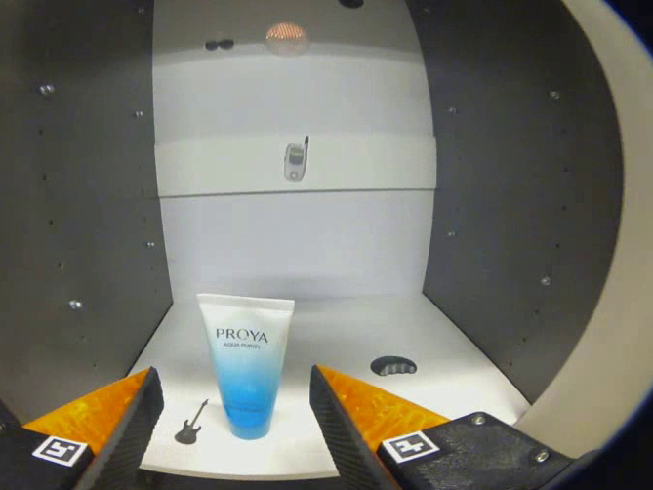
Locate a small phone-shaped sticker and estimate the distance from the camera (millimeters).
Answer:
(296, 159), 363 millimeters

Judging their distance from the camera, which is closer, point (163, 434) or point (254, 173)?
point (163, 434)

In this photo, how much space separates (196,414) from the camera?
0.659 ft

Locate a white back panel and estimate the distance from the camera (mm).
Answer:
(291, 246), 391 mm

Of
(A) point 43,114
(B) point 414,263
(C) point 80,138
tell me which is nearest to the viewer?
(A) point 43,114

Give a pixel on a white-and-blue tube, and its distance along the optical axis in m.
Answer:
(248, 363), 0.151 m

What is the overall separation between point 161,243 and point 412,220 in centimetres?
31.8

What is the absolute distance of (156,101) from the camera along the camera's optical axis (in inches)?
12.42

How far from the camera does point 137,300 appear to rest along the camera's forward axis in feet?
0.889

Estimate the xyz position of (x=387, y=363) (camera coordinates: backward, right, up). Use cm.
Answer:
(-28.8, 6.6, -12.9)

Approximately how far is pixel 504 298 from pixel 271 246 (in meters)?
0.274

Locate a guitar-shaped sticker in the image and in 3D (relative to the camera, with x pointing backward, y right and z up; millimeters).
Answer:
(187, 433), at (-178, -88, -160)

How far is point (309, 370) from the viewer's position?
0.901 feet

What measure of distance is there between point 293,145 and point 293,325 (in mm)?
238

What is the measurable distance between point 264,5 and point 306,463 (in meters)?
0.553

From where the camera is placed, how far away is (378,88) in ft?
1.172

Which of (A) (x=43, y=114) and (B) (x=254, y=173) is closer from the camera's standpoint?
(A) (x=43, y=114)

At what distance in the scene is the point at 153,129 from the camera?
12.65 inches

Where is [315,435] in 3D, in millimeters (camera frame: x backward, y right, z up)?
(-195, 3, -158)

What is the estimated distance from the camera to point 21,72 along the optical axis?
0.300 feet

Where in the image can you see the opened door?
(642,265)

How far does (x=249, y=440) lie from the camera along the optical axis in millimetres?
183
